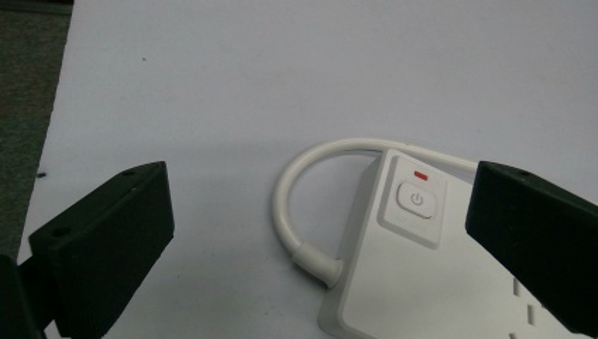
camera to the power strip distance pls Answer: Approx. 122 millimetres.
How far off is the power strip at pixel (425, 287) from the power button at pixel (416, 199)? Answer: Approx. 37 millimetres.
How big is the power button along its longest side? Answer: Approx. 18 millimetres.
